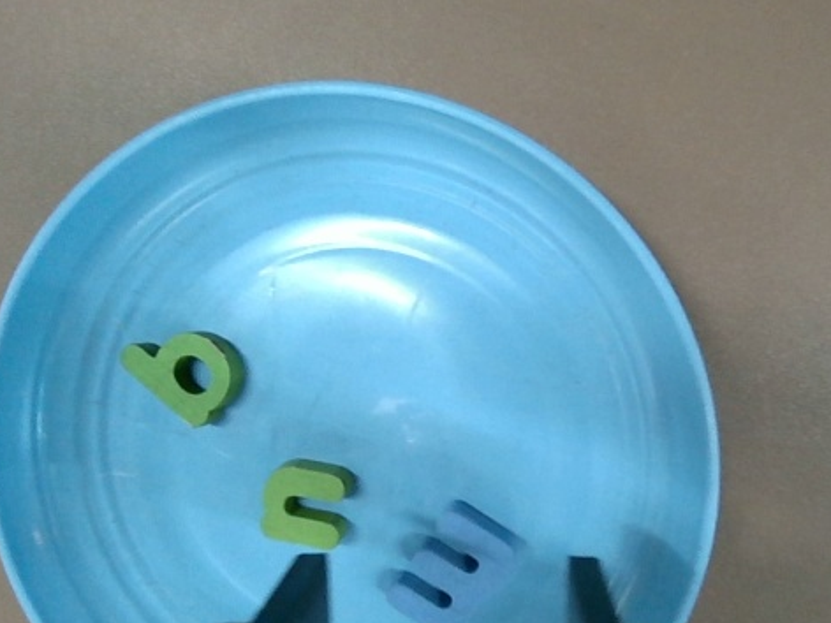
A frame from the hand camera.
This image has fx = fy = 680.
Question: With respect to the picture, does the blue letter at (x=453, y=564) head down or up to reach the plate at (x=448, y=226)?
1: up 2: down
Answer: 1

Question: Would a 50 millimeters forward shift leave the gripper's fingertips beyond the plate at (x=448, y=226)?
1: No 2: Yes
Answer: 2

